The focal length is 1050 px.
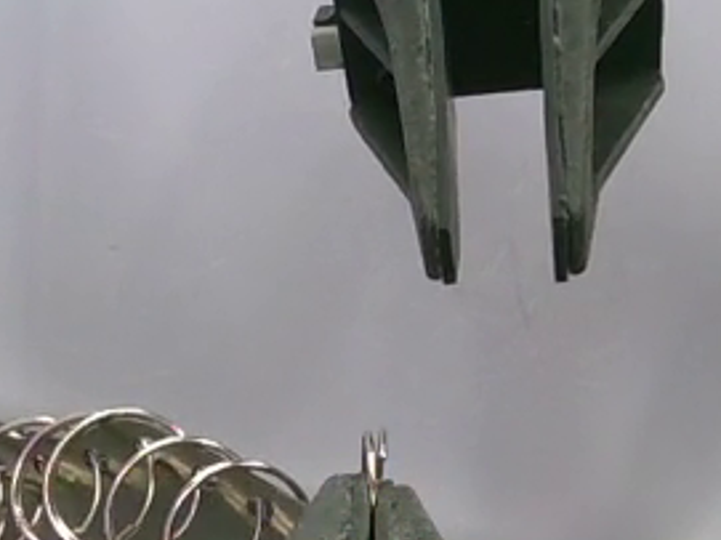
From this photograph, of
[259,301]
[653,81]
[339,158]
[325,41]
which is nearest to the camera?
[653,81]

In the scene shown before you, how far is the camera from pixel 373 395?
0.753m

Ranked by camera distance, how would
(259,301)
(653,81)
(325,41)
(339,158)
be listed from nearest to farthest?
(653,81) < (325,41) < (339,158) < (259,301)

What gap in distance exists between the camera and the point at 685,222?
0.671 metres

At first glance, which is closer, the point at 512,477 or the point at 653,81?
the point at 653,81

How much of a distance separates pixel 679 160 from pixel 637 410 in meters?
0.178

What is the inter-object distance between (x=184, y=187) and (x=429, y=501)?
11.44 inches

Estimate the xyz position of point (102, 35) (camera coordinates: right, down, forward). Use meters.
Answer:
(-0.170, -0.152, 0.708)

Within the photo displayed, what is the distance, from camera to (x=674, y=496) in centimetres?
73.8

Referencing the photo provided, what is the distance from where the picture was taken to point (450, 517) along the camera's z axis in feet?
2.540

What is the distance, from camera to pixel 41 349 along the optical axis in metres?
0.800

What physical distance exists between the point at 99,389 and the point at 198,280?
12.9cm

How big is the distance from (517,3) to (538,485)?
0.574 metres

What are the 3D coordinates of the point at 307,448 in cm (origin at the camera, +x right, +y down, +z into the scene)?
(-4.0, 13.5, 77.8)

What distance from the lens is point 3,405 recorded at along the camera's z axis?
0.824 meters

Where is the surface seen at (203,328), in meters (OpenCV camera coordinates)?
(-0.114, 0.044, 0.764)

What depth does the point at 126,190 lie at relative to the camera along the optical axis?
74.2cm

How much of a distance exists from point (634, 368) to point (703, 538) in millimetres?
149

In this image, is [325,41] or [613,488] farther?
[613,488]

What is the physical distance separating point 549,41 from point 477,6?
5.3cm

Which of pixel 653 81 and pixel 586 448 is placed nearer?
pixel 653 81

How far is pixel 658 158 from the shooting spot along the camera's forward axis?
2.169ft

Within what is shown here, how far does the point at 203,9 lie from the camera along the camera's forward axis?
687mm
